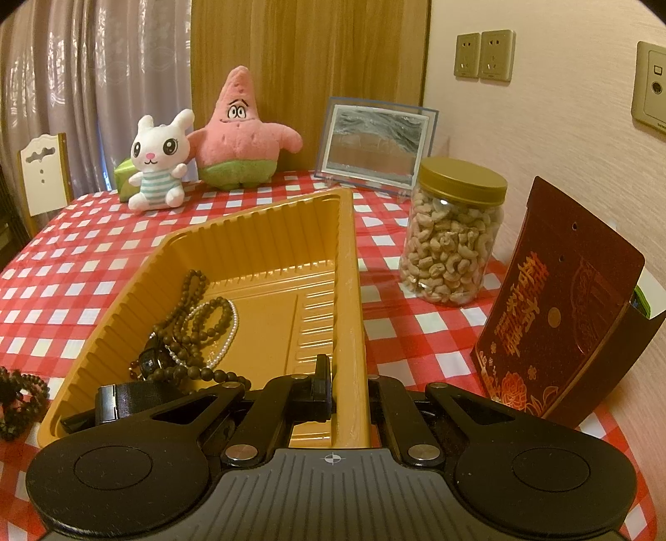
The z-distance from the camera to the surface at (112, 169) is 50 inches.
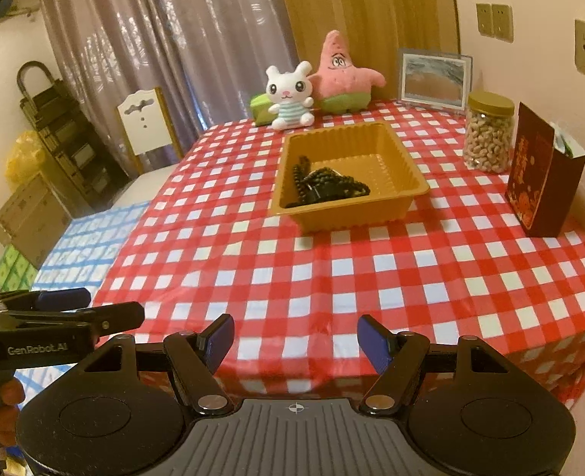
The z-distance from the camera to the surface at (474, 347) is 3 inches.
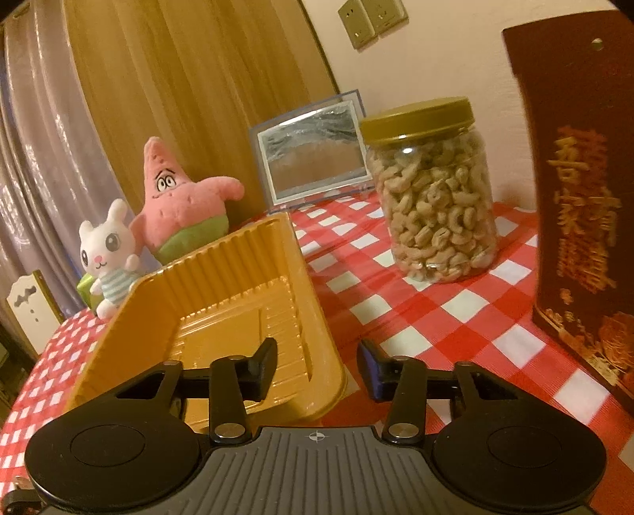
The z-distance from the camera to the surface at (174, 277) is 13 inches.
